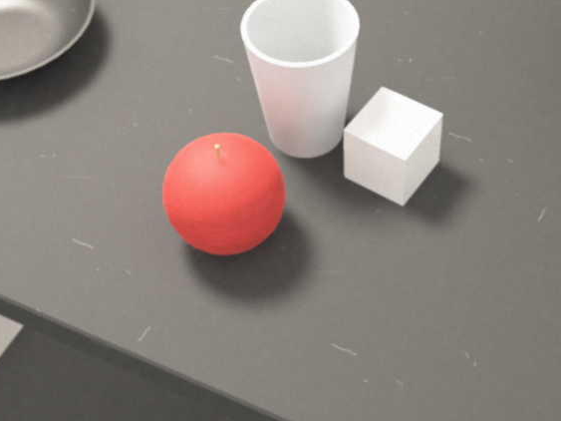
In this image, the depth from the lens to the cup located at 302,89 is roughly 716 millimetres.
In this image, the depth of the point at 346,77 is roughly 731 millimetres.
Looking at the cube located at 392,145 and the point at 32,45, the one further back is the point at 32,45.
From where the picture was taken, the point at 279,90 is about 722 millimetres away.
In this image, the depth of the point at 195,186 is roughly 683 millimetres.
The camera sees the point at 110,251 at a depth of 741 millimetres.
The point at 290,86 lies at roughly 715 millimetres from the camera.
